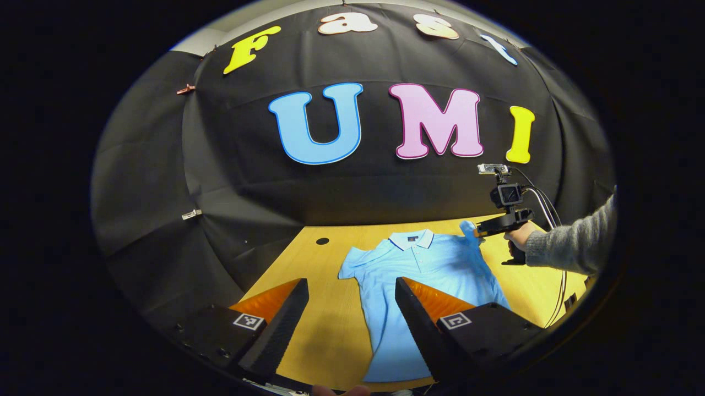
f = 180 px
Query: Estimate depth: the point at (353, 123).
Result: around 0.530 meters
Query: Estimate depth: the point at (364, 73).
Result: around 0.449 meters
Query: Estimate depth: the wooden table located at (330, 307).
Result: around 0.366 meters
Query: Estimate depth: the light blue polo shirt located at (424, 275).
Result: around 0.438 meters
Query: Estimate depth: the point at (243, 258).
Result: around 0.678 meters
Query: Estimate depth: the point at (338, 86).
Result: around 0.470 meters
